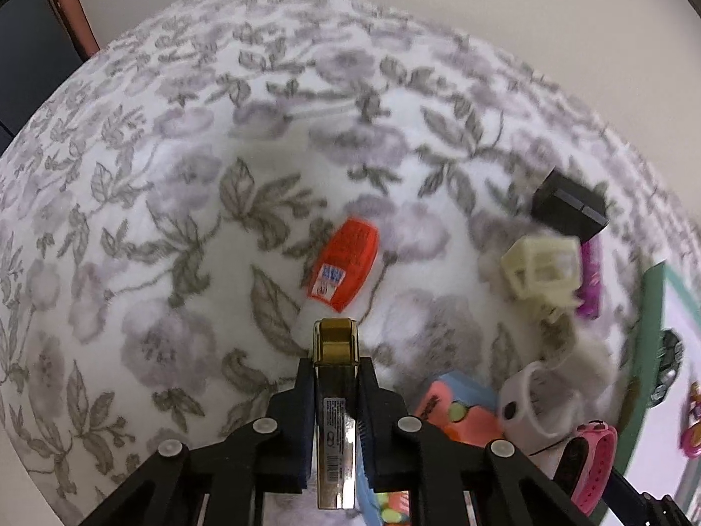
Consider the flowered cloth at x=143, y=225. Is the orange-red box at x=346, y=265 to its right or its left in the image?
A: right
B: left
A: right
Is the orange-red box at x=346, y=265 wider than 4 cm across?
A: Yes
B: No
B: No
